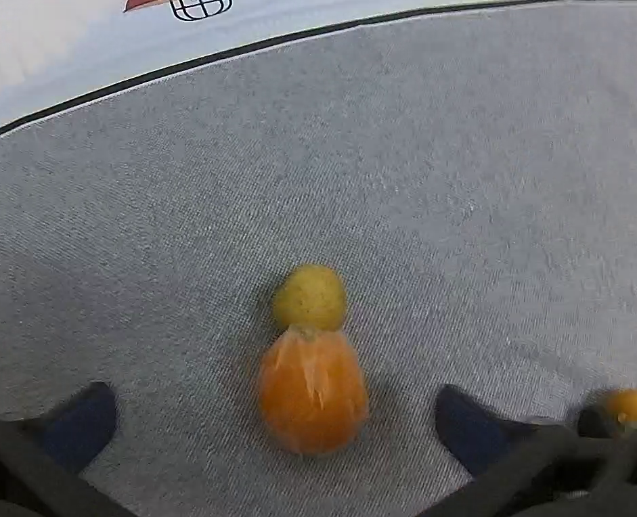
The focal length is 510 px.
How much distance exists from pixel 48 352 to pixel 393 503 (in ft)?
0.449

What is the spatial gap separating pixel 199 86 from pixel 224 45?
0.029 m

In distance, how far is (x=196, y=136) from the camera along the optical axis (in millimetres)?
209

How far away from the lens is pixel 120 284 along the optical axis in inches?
7.13

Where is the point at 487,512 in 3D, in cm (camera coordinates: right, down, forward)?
(2.6, 3.8, 6.6)

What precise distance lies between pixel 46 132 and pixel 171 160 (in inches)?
2.65

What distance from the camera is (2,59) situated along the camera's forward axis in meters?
0.223

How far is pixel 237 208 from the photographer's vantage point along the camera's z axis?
0.197 metres

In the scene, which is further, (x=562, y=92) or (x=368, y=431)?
(x=562, y=92)

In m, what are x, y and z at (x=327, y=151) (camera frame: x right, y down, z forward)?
(0.004, -0.045, 0.209)

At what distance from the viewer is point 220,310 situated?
7.09 inches

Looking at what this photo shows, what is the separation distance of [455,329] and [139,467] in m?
0.124

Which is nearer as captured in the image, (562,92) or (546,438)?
(546,438)

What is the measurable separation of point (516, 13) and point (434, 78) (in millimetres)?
89

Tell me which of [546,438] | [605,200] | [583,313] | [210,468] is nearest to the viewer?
[546,438]

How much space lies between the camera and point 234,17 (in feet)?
0.787

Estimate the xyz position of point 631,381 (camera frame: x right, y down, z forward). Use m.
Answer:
(0.131, 0.050, 0.175)

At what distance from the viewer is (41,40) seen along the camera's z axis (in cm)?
22.8

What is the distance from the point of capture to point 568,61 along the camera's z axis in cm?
24.5

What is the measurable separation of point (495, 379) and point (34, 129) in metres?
0.228

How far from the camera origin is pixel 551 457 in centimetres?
8.1

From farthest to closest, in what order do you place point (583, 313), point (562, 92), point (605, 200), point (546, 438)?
1. point (562, 92)
2. point (605, 200)
3. point (583, 313)
4. point (546, 438)

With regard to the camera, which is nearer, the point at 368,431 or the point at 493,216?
the point at 368,431
